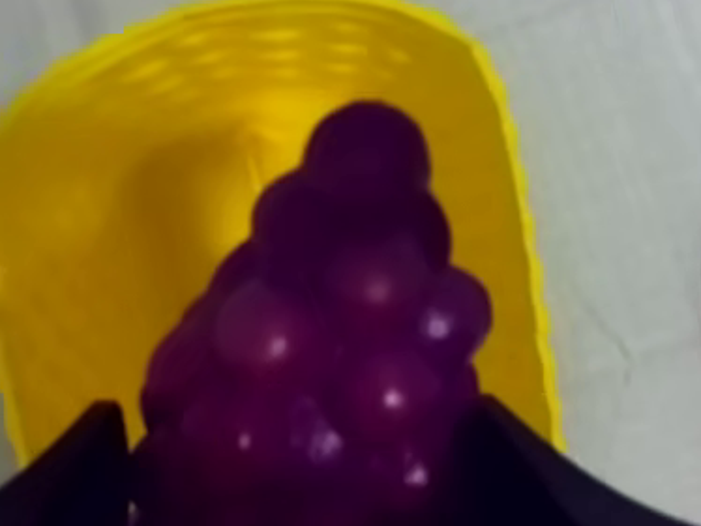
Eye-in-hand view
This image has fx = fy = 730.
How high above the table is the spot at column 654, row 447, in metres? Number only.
0.000
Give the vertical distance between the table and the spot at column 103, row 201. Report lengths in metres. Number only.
0.026
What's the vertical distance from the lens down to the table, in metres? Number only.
0.341
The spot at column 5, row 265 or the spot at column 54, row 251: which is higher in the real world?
spot at column 5, row 265
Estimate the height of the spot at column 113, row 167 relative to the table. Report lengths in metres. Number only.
0.025
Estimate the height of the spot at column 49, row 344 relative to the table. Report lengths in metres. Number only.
0.078
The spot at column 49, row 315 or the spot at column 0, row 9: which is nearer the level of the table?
spot at column 0, row 9
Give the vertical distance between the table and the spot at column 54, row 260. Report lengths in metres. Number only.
0.065
